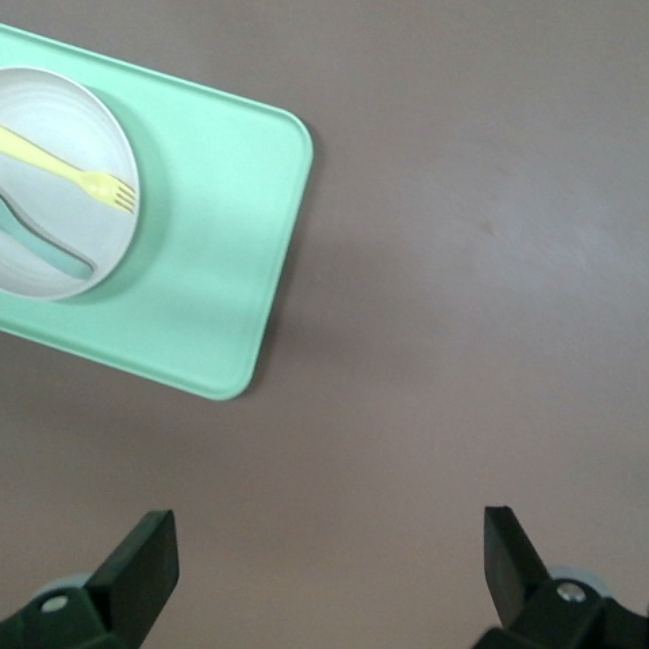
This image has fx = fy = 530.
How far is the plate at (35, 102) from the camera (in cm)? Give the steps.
True span ≈ 20.0 cm
Opposite edges: (35, 68), (35, 298)
Apparent span = 298 - 68 = 230 px
Depth = focal length × true span / apparent span = 530 × 20.0 / 230 = 46.1 cm
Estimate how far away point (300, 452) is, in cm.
49.8
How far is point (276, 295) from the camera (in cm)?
47.5
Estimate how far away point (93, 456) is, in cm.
51.8
